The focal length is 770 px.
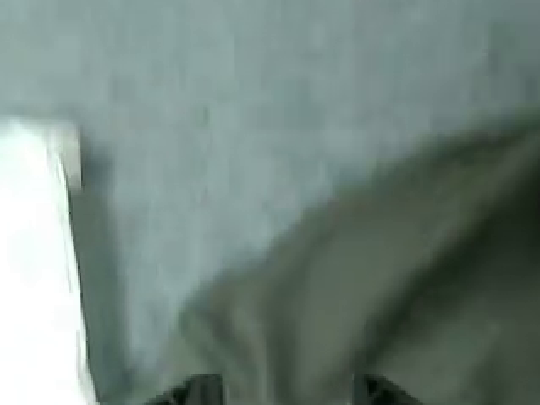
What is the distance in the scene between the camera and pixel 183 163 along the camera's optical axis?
0.956ft

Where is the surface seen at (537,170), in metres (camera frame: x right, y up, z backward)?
(0.090, 0.011, -0.263)

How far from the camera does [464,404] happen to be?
0.262 m

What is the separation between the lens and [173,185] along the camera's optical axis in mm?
291

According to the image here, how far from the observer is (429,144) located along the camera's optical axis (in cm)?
27.2

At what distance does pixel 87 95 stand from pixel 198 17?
0.053 meters

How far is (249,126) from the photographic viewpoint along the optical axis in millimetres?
287

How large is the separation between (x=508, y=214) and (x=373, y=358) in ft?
0.222

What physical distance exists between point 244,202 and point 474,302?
0.089m

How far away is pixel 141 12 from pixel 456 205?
0.140 m

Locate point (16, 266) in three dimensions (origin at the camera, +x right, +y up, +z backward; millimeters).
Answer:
(-93, -24, -280)

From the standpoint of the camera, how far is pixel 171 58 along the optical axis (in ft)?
0.973

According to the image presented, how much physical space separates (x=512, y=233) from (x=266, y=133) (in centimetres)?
9.4

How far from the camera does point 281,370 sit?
275 millimetres

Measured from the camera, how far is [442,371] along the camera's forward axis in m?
0.264

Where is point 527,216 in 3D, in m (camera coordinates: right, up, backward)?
(0.087, -0.005, -0.263)

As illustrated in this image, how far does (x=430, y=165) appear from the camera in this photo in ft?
0.889

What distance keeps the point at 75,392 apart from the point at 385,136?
14.3 centimetres
